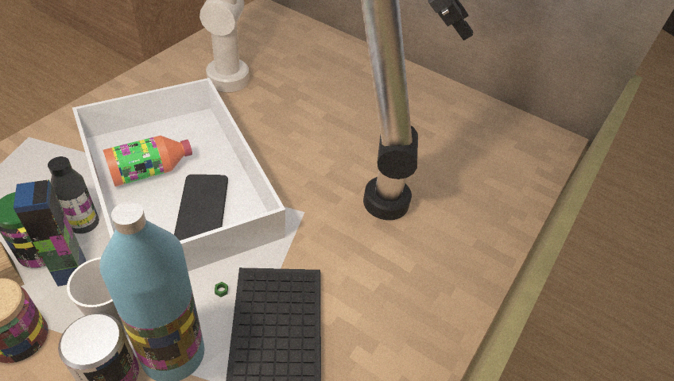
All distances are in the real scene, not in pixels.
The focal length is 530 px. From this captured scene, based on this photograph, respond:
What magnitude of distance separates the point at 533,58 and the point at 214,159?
2.288 ft

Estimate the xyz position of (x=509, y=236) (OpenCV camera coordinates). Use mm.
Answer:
(310, 82, 949)

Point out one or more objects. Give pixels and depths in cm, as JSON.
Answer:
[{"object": "phone", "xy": [201, 205], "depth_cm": 92.2}, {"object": "bottle", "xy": [153, 294], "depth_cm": 56.0}]

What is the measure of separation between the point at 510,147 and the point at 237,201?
58.3cm

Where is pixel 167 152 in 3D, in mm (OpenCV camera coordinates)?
(-301, -68, 933)

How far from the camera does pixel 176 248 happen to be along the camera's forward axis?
1.895 ft

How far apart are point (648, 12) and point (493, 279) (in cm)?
55.8

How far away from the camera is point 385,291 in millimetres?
848

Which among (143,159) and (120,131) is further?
(120,131)

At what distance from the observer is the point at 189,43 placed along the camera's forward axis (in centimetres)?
127.3

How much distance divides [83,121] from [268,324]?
54.6cm

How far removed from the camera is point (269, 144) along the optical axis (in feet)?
3.472

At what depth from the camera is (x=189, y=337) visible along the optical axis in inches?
26.40

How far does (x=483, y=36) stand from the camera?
1152mm

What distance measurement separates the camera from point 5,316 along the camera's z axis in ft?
2.150

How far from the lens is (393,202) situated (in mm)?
932

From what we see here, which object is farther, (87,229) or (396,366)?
(87,229)
